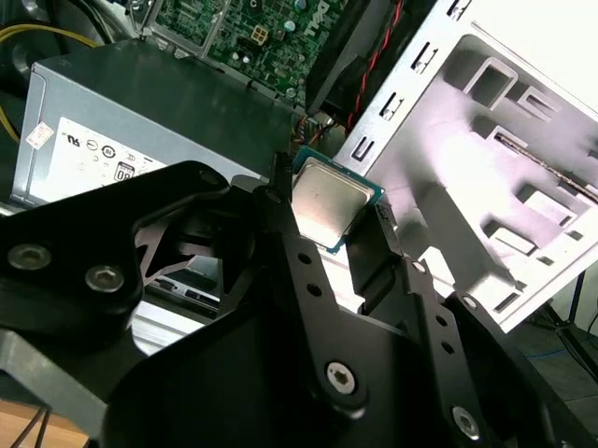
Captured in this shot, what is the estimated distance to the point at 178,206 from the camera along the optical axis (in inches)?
3.66

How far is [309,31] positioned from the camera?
282mm

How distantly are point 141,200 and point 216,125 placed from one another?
13.6 cm

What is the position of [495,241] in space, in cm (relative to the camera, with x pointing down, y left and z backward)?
(2.0, -20.6, -38.2)

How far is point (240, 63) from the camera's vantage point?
29.5cm

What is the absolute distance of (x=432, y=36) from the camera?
5.61 inches

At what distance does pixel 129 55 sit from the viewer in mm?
229

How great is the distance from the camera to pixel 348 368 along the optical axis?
6.6cm

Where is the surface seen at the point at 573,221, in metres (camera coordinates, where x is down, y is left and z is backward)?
(0.000, -0.284, -0.377)

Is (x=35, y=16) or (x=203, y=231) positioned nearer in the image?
(x=203, y=231)

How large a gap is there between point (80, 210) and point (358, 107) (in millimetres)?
126

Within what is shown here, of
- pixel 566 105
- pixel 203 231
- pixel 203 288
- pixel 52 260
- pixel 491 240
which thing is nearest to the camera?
pixel 52 260

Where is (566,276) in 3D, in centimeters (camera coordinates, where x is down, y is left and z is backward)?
(6.4, -31.3, -42.6)

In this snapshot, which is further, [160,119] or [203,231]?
[160,119]

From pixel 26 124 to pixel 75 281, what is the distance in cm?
16.1

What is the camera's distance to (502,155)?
0.341m

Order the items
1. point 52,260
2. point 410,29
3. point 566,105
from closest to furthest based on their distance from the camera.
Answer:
point 52,260 < point 410,29 < point 566,105

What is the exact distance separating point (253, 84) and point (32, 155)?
0.177 meters

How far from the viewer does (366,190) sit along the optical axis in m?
0.146

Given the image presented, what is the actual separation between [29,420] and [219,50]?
0.531 meters

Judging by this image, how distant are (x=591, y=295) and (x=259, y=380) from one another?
1.748 meters

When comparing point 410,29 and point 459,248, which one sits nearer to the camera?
point 410,29

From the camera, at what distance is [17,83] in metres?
0.314
